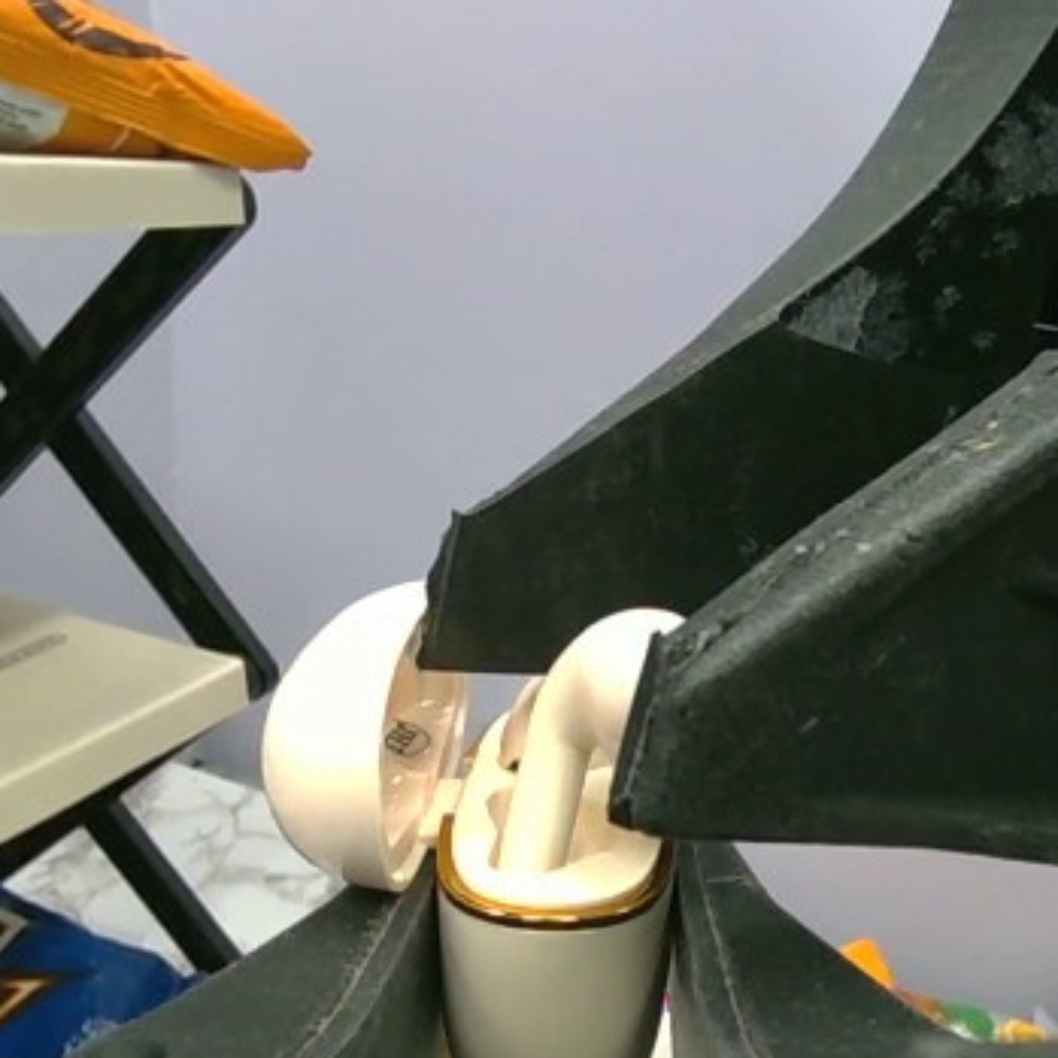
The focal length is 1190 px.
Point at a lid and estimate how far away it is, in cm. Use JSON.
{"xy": [362, 726], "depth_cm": 11.5}
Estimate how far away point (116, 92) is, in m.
0.382
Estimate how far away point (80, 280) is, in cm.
73.2
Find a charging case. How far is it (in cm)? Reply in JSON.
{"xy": [559, 953], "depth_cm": 9.7}
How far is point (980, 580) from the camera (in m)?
0.092
